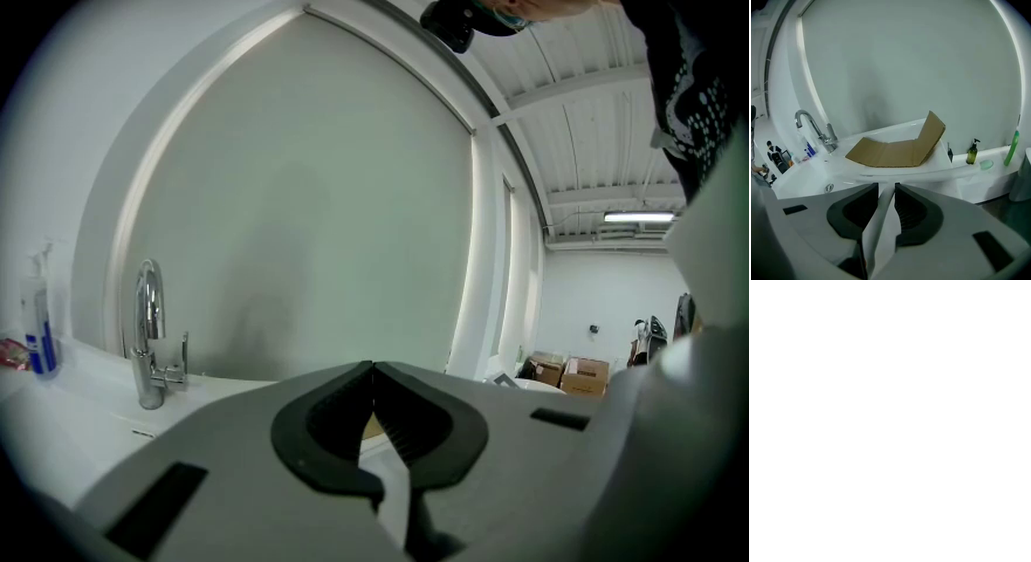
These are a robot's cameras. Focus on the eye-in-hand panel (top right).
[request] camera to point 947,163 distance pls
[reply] About 15.7 cm.
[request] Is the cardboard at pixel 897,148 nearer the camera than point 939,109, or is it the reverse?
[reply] The cardboard at pixel 897,148.
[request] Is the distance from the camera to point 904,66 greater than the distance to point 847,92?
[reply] No.
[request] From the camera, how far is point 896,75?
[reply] About 35.8 cm.
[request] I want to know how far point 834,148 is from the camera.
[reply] About 40.2 cm.
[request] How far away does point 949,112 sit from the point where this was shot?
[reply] About 38.2 cm.
